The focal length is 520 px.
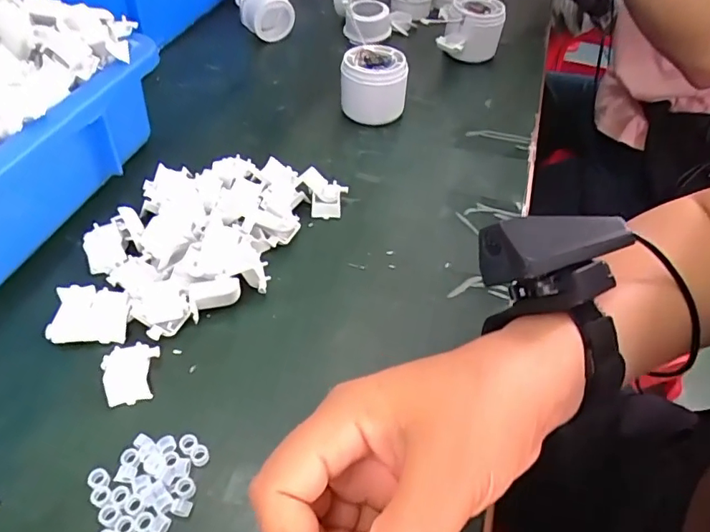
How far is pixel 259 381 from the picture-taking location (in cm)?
30.3

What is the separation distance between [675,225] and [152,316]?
0.319 m

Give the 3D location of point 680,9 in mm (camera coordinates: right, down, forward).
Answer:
(346, -272, 540)

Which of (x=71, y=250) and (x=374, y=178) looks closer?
(x=71, y=250)

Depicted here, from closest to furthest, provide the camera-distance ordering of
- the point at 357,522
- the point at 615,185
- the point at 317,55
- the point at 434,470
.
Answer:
the point at 434,470, the point at 357,522, the point at 317,55, the point at 615,185

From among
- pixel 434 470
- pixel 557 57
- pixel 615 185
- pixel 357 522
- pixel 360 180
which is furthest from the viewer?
pixel 557 57

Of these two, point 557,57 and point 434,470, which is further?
point 557,57

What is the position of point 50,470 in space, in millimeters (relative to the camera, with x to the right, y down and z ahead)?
(-148, 99, 257)

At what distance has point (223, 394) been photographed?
0.295 meters

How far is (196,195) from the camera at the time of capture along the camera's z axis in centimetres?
36.9

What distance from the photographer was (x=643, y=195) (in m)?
0.680

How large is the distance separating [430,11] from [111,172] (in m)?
0.448

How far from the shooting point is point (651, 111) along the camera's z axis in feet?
2.230

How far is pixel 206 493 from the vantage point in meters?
0.256

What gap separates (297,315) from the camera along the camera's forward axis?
331 millimetres

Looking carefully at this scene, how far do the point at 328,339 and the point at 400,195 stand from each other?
146mm

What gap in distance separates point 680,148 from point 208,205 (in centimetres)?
61.6

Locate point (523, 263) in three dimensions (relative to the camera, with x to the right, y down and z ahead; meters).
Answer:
(0.071, -0.001, 0.219)

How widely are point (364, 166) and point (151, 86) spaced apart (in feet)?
0.783

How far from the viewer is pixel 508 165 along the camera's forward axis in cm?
43.0

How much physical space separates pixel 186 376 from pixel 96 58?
222 millimetres

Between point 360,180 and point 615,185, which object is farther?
point 615,185

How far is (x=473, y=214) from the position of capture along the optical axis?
393mm
